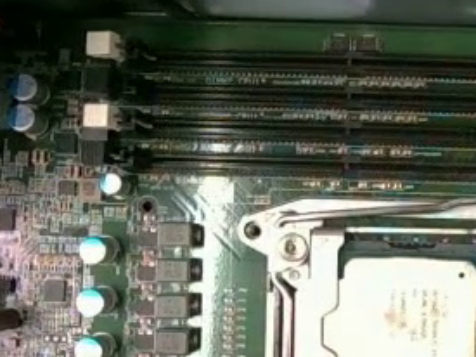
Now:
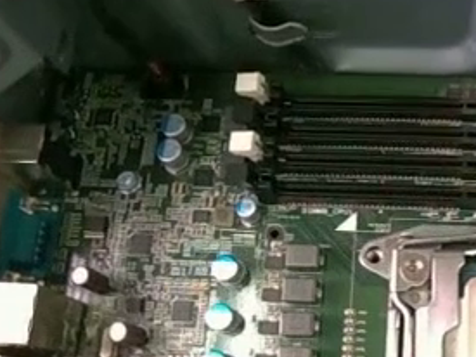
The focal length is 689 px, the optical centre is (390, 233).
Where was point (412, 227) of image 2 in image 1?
[292, 200]
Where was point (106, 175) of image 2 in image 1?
out of view
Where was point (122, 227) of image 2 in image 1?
out of view
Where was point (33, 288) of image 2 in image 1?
out of view
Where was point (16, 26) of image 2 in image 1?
out of view
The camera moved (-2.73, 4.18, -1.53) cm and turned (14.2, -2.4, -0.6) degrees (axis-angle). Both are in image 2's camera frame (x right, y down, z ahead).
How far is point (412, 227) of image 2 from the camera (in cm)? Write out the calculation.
Same point in image 1: (292, 200)
Lens distortion: small
Without the rotation = (292, 200) rotated by (-14.2, 2.4, 0.6) degrees = (319, 371)
Disparity in y = 371 - 227 = 144 px
Pixels from centre = 371 - 233 = 138 px
Depth = (focal length × move down - pixels from centre × move ahead) / disparity = (689 × 4.18 - 138 × (-1.53)) / 144 = (2880.02 - (-211.14)) / 144 = 3091.16 / 144 = 21.5 cm
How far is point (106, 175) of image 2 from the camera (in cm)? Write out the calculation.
Same point in image 1: out of view, so can't triangulate
Estimated depth ≈ 22.5 cm
